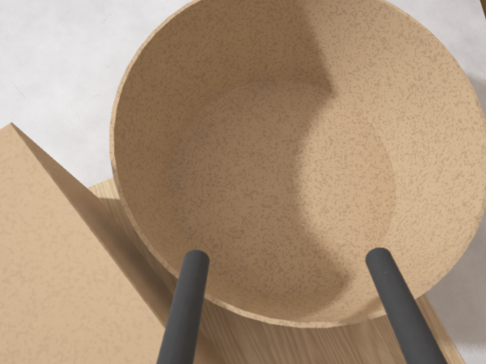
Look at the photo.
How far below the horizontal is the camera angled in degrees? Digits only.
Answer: 71
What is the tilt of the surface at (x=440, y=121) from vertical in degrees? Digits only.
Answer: 9
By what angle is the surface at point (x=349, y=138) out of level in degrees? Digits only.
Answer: 0
